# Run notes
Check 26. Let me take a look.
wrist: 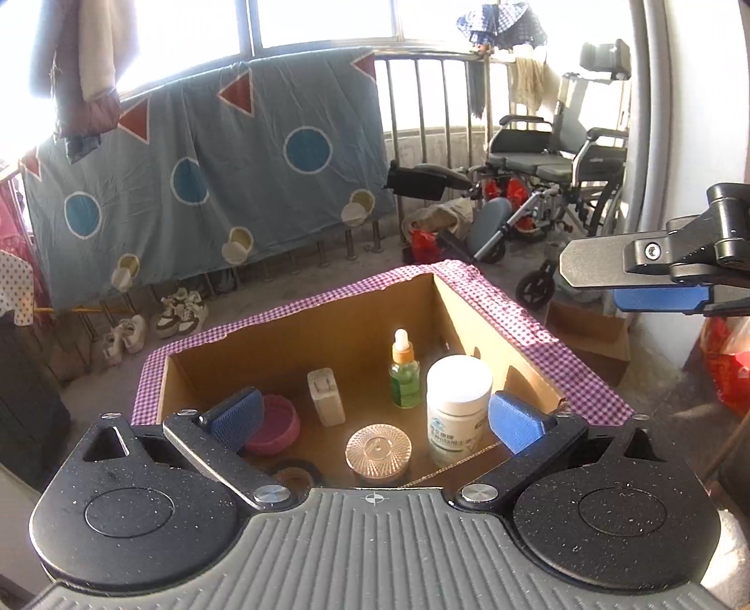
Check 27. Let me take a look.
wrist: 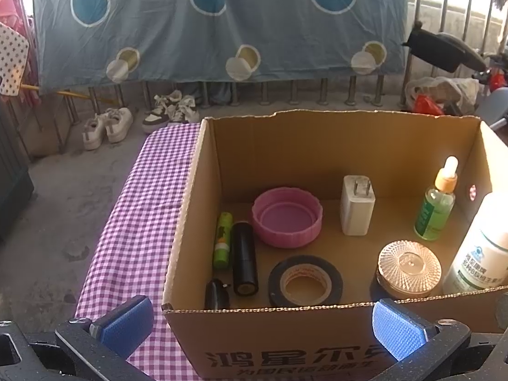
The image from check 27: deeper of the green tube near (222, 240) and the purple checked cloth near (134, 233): The purple checked cloth
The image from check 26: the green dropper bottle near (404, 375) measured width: 1.2 inches
